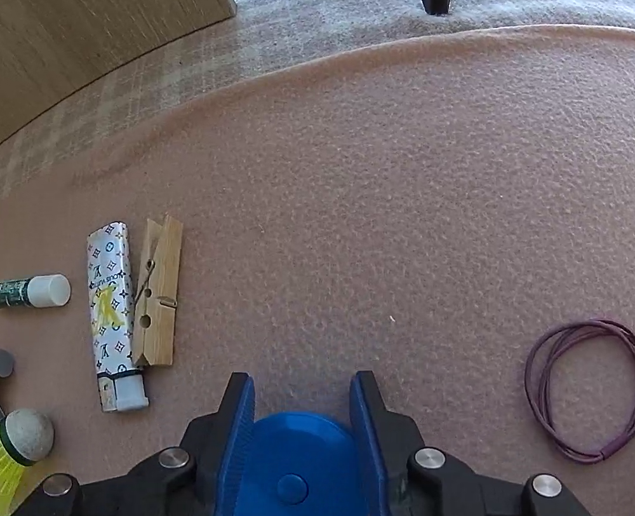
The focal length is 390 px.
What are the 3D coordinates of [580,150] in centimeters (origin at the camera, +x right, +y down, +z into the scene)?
(10.8, -4.6, 13.1)

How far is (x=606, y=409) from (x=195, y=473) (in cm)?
13.1

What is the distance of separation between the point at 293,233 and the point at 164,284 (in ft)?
0.176

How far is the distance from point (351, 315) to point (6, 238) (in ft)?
0.730

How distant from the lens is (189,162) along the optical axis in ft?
0.557

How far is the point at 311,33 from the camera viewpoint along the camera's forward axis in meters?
0.184

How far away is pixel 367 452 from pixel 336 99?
0.138 meters

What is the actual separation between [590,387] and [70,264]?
0.761ft

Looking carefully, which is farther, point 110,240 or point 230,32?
point 230,32

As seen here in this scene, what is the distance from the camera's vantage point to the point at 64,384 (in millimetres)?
150

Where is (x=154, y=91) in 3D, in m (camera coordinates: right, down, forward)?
(-0.091, -0.097, 0.197)

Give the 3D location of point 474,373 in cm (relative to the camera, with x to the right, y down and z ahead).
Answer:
(5.2, 3.7, 11.7)

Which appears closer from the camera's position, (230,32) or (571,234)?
(571,234)

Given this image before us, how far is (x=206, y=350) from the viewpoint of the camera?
0.140m

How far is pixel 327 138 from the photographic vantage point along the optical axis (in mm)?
157

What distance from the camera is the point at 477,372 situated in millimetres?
117

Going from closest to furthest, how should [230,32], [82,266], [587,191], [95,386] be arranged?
[587,191], [95,386], [82,266], [230,32]

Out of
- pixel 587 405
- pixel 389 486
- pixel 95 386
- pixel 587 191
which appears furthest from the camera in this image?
pixel 95 386

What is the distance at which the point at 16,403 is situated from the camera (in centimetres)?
15.4

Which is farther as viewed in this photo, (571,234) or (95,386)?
(95,386)

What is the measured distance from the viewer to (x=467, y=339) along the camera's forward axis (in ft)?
0.397

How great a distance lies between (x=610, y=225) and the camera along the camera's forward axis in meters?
0.120

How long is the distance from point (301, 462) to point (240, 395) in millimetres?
28
